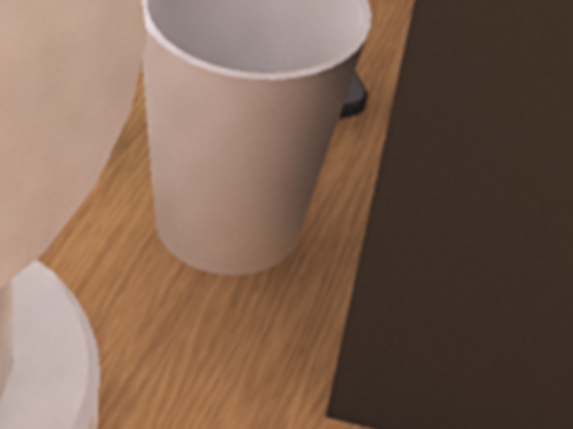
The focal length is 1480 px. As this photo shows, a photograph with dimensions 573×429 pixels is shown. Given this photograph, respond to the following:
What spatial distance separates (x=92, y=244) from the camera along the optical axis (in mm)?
584

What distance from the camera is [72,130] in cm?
39.6

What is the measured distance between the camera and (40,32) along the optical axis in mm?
359

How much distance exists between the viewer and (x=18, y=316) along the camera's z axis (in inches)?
19.99

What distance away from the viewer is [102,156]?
1.372 feet

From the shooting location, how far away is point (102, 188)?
0.608 meters

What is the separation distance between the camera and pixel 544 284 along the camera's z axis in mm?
473

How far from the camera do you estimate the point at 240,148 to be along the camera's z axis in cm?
52.4

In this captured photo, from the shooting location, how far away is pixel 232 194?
0.543 meters
